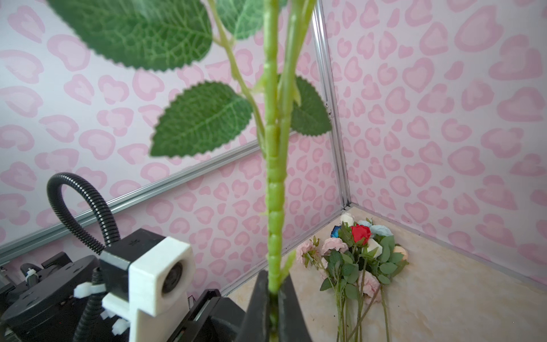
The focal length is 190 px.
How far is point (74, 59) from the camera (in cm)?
44.1
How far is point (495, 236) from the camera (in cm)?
47.2
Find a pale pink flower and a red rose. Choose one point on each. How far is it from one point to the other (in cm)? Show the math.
Pale pink flower: at (335, 244), depth ≈ 57.0 cm
Red rose: at (359, 230), depth ≈ 55.0 cm
Gap in the image plane ≈ 7.7 cm
Depth gap = 57.0 - 55.0 = 2.0 cm
Distance = sqrt(gap in the image plane^2 + depth gap^2) = sqrt(7.7^2 + 2.0^2) = 8.0 cm
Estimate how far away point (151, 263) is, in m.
0.111
